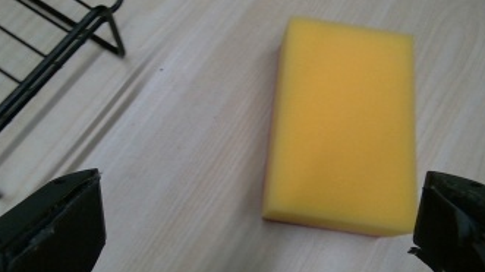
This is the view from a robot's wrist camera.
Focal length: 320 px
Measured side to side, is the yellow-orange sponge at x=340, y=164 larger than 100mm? No
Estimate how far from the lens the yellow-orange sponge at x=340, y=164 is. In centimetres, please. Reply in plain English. The distance between the lens and the yellow-orange sponge at x=340, y=164 is 15.1cm.
